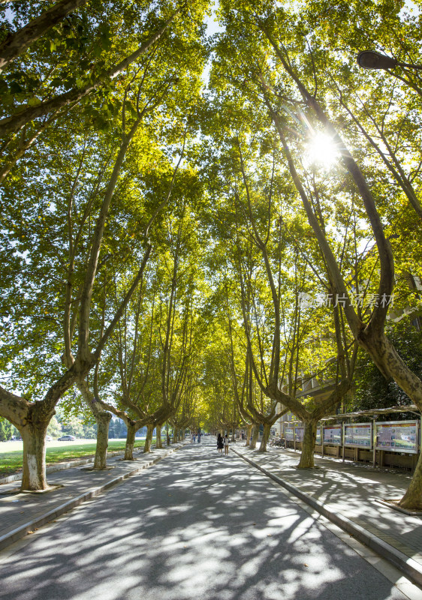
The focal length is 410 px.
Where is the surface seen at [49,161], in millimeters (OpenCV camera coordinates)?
(-5164, -4442, 13242)

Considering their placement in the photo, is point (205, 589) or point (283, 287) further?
point (283, 287)

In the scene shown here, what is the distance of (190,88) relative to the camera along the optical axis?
13.4 metres

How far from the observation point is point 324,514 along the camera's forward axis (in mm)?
7637

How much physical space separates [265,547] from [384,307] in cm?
458

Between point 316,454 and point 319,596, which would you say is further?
point 316,454

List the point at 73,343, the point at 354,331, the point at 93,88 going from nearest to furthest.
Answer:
1. the point at 93,88
2. the point at 354,331
3. the point at 73,343

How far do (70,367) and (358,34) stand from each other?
35.5 ft

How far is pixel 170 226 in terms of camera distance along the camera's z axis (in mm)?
20688

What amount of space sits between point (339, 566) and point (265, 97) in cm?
1081

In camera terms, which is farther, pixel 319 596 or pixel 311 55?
pixel 311 55

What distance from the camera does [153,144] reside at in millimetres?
14188

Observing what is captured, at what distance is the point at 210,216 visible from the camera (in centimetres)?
1739

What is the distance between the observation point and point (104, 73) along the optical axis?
211 inches

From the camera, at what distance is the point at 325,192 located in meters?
14.7

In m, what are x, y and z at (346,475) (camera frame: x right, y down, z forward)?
(4.70, 6.09, 14.34)

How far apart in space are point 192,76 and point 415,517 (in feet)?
42.8

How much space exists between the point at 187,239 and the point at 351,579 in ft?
58.5

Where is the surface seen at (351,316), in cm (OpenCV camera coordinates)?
(281, 34, 825)

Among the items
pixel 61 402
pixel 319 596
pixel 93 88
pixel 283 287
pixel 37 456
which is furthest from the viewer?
pixel 61 402

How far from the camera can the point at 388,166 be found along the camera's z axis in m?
10.6

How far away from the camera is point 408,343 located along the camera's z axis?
64.2 feet

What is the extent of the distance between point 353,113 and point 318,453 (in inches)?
829
